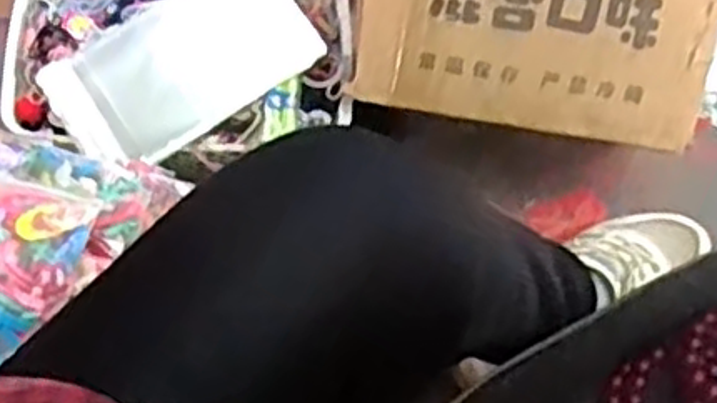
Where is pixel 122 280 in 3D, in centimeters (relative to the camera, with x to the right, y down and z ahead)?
(-10.8, 3.7, 43.5)

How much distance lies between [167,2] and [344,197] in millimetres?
416

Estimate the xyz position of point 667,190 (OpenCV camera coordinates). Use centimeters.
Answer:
(28.0, -1.1, 93.5)

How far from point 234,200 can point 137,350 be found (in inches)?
3.19

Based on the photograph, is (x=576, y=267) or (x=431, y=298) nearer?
(x=431, y=298)

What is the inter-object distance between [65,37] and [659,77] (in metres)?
0.480

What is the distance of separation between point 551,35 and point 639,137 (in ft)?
0.353

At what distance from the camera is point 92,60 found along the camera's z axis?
2.543 feet

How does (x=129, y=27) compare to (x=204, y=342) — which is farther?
(x=129, y=27)

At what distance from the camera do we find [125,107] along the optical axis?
2.498ft

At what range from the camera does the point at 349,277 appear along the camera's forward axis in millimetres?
456

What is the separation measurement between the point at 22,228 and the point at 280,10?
299 mm

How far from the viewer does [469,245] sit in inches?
19.26

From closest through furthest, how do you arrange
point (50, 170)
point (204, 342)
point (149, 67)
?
point (204, 342)
point (50, 170)
point (149, 67)

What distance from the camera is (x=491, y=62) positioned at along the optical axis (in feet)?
2.560

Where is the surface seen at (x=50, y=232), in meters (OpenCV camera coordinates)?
(-0.197, 0.020, 0.602)

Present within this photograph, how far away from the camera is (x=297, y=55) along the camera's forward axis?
2.577 feet

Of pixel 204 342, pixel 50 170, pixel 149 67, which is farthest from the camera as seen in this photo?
pixel 149 67

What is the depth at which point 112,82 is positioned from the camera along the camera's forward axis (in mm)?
767

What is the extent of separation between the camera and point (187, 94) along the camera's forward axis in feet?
2.538

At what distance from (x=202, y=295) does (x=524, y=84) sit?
421mm

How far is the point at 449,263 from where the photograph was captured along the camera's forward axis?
48.0 cm
